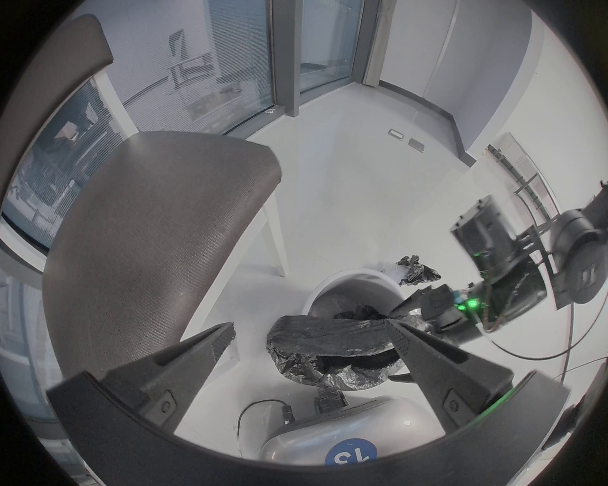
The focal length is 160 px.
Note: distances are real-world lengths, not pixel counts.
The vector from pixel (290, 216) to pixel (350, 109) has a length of 46 inches.
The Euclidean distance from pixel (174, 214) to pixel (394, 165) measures 40 inches.
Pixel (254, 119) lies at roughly 33 inches from the camera.
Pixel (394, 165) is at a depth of 31 inches.
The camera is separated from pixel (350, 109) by 42 inches.
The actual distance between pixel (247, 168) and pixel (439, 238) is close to 33 inches.
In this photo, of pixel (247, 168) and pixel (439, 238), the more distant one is pixel (439, 238).
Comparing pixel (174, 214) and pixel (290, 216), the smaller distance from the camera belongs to pixel (174, 214).
